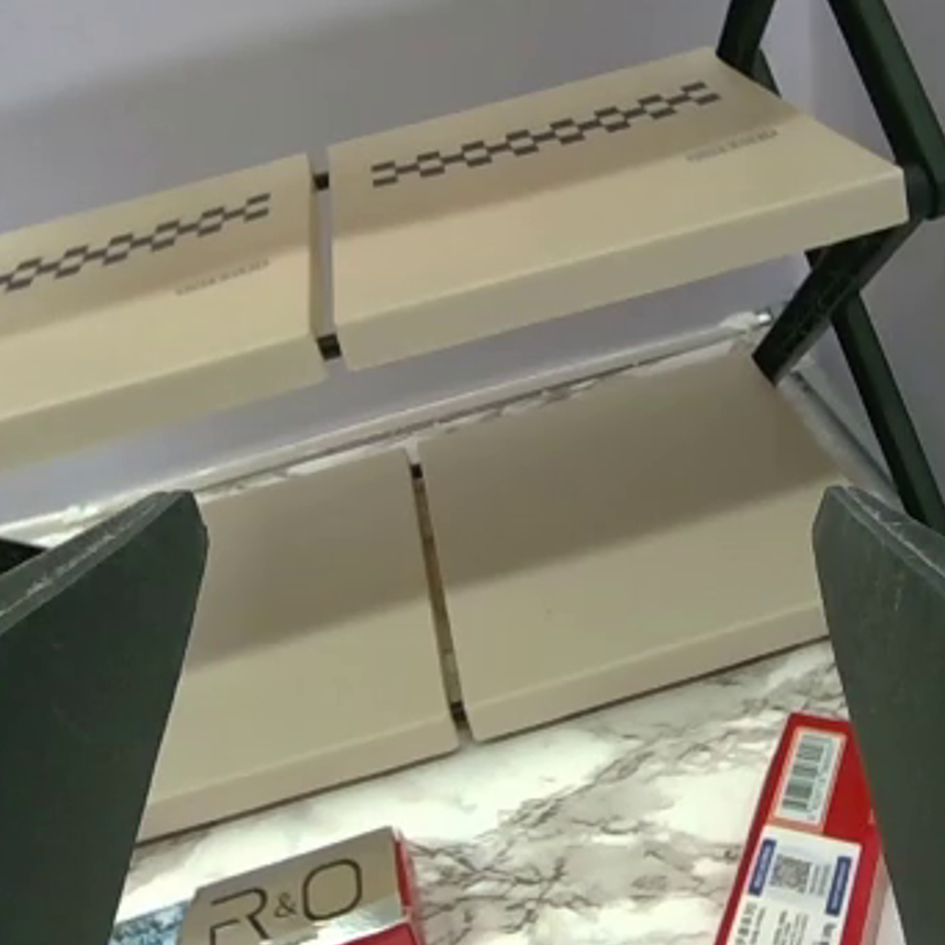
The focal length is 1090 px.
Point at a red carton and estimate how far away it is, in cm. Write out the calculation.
Location: (805, 904)
Endpoints: (741, 867), (881, 911)
Size in the image = √((881 − 741)² + (911 − 867)²) = 147 px
True size ≈ 5.0 cm
Depth = focal length × true size ÷ size in the image = 1090 × 5.0 ÷ 147 = 37.1 cm
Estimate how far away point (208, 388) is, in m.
0.405
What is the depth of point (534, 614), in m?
0.555
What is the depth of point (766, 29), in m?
0.603
